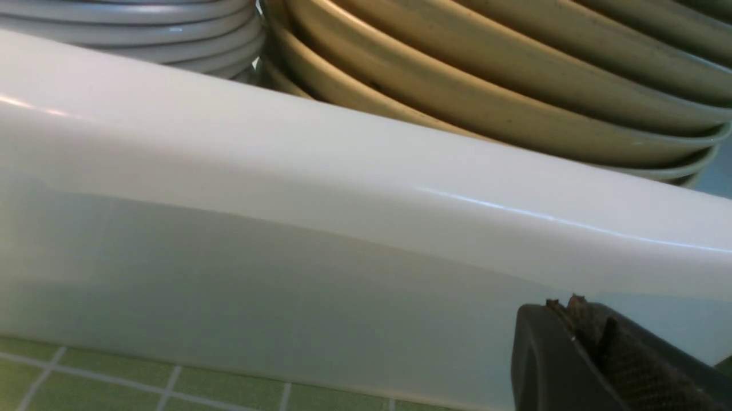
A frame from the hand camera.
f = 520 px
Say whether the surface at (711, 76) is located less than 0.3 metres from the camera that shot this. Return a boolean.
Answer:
True
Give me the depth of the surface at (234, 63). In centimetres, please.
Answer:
18.8 centimetres or so.
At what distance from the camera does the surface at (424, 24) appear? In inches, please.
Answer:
6.5 inches, roughly.
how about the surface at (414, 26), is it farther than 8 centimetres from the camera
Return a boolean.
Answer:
True
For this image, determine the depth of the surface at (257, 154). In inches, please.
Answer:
Maybe 4.5 inches.
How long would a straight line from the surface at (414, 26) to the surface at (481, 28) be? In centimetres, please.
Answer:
approx 2.2 centimetres
